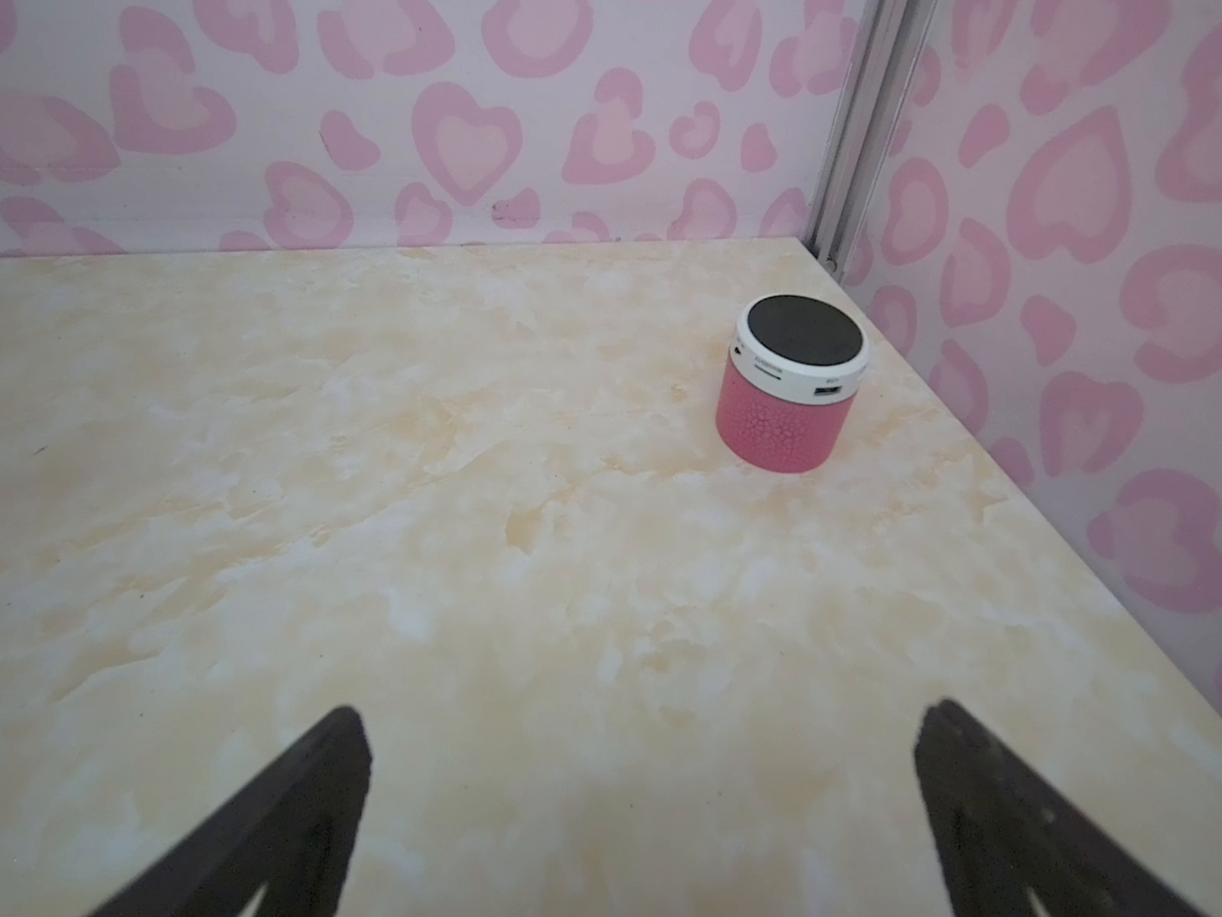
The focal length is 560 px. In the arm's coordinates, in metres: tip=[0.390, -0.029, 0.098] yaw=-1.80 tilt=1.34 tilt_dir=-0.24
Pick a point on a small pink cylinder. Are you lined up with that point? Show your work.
Small pink cylinder: pixel (780, 437)
Where the gripper would land if lowered vertically: (611, 888)
Error right in the picture ≈ 0.072 m
Error up in the picture ≈ 0.151 m
Picture right, in the arm's axes = (cos(yaw), sin(yaw)) = (cos(-1.80), sin(-1.80)) = (-0.227, -0.974)
Picture up, in the arm's axes = (-sin(yaw), cos(yaw)) = (0.974, -0.227)
Move = error right × picture right + error up × picture up = 0.072 × (-0.227, -0.974) + 0.151 × (0.974, -0.227) = (0.131, -0.104) m
Goal = tip + move = (0.390, -0.029) + (0.131, -0.104) = (0.521, -0.133) m
Length of the move = √(0.131² + (-0.104)²) = 0.167 m
Lined up (within 0.02 m)? 0.167 ≥ 0.02, so no
